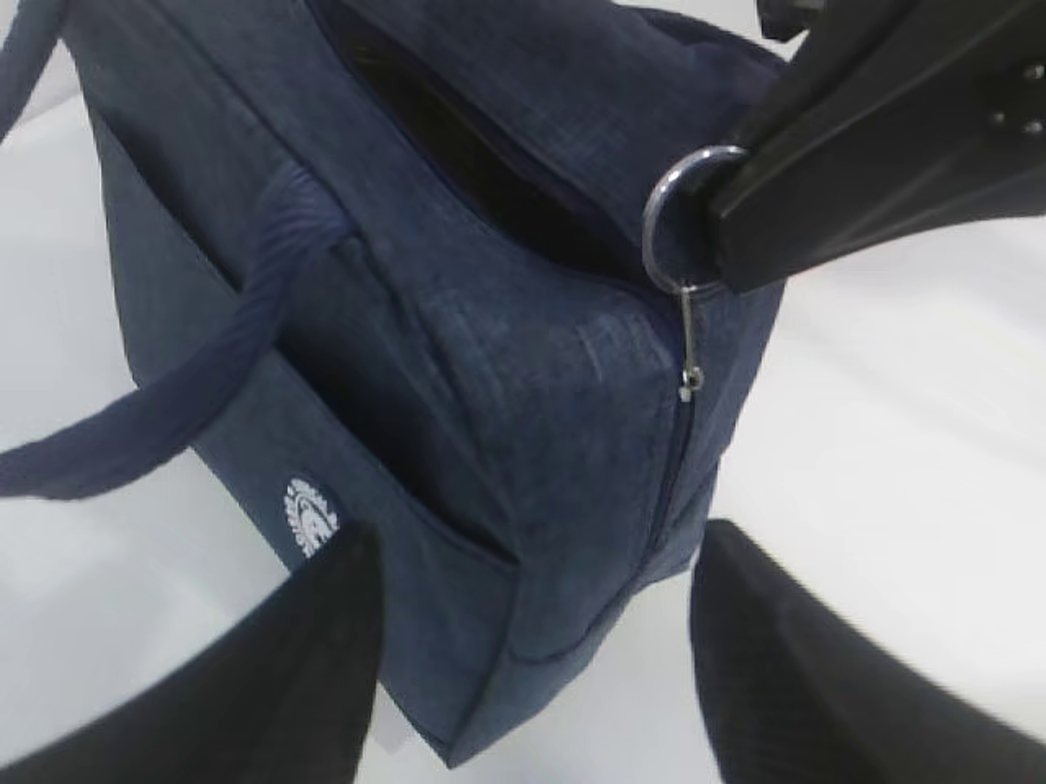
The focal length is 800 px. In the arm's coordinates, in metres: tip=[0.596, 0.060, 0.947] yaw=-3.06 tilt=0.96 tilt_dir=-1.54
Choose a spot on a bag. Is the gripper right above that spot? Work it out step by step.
Bag: pixel (376, 203)
Where the gripper would land: (494, 727)
Offset right in the picture ≈ -0.032 m
Offset up in the picture ≈ 0.072 m
Picture right, in the arm's axes = (cos(yaw), sin(yaw)) = (cos(-3.06), sin(-3.06)) = (-0.997, -0.082)
Picture up, in the arm's axes = (-sin(yaw), cos(yaw)) = (0.082, -0.997)
Move = offset right × picture right + offset up × picture up = -0.032 × (-0.997, -0.082) + 0.072 × (0.082, -0.997) = (0.038, -0.069) m
New position = tip + move = (0.596, 0.060) + (0.038, -0.069) = (0.634, -0.009) m
Distance to move = √(0.038² + (-0.069)²) = 0.079 m
Lined up (within 0.02 m)? 0.079 ≥ 0.02, so no
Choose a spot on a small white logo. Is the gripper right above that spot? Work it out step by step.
Small white logo: pixel (311, 515)
Where the gripper would land: (494, 727)
Offset right in the picture ≈ -0.054 m
Offset up in the picture ≈ 0.051 m
Picture right, in the arm's axes = (cos(yaw), sin(yaw)) = (cos(-3.06), sin(-3.06)) = (-0.997, -0.082)
Picture up, in the arm's axes = (-sin(yaw), cos(yaw)) = (0.082, -0.997)
Move = offset right × picture right + offset up × picture up = -0.054 × (-0.997, -0.082) + 0.051 × (0.082, -0.997) = (0.058, -0.046) m
New position = tip + move = (0.596, 0.060) + (0.058, -0.046) = (0.654, 0.014) m
Distance to move = √(0.058² + (-0.046)²) = 0.074 m
Lined up (within 0.02 m)? 0.074 ≥ 0.02, so no
